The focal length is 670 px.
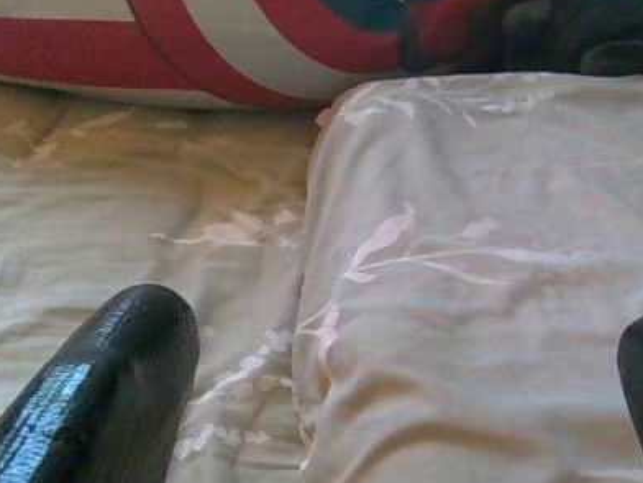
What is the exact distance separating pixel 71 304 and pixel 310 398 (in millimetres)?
209

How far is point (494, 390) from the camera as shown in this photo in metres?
0.31

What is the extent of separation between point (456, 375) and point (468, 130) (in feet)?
0.89

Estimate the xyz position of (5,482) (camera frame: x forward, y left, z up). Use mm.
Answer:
(59, 28, -22)

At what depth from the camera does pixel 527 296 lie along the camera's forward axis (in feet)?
1.22

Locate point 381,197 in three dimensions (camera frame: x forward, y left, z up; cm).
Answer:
(46.2, -4.2, 3.0)

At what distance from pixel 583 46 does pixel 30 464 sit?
660mm

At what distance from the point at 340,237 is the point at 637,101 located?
1.021 feet

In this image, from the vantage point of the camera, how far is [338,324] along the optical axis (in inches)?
15.03

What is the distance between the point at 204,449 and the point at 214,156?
1.121 feet

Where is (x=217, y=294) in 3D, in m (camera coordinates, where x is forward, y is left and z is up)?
(0.511, 0.080, -0.042)

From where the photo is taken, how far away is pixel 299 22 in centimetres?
63.2

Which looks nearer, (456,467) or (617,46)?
(456,467)

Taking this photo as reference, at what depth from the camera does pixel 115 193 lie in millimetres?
609

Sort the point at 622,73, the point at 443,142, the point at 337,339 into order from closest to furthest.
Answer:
the point at 337,339, the point at 443,142, the point at 622,73

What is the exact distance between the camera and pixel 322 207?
514 mm

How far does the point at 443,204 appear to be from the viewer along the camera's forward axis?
1.485ft

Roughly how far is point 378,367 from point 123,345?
0.861ft

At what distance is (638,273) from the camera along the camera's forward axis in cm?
38.4

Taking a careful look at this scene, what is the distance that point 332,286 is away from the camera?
0.42 metres

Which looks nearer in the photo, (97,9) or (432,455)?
(432,455)

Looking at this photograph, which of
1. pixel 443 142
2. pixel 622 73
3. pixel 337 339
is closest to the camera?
pixel 337 339

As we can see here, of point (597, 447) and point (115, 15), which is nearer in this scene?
point (597, 447)
